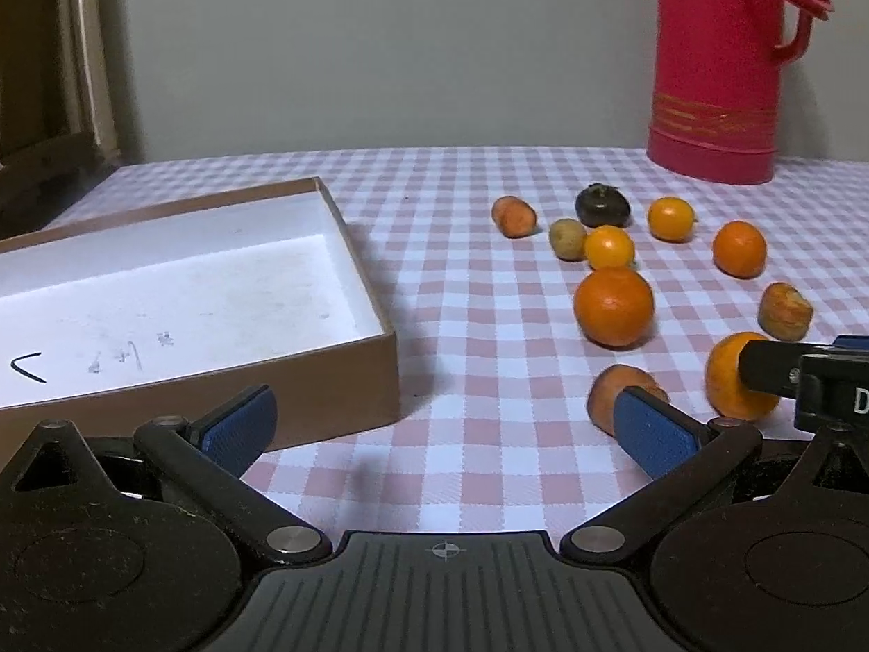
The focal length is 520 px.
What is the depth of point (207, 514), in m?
0.067
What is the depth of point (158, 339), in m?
0.261
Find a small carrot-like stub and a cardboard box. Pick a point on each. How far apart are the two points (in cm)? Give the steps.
Small carrot-like stub: pixel (513, 215), depth ≈ 36.5 cm
Cardboard box: pixel (128, 319), depth ≈ 27.9 cm
Difference across the image ≈ 25.6 cm
Depth difference = 36.5 - 27.9 = 8.6 cm
Straight-line distance = sqrt(difference across the image^2 + depth difference^2) = sqrt(25.6^2 + 8.6^2) = 27.0 cm
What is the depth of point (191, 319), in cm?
28.0
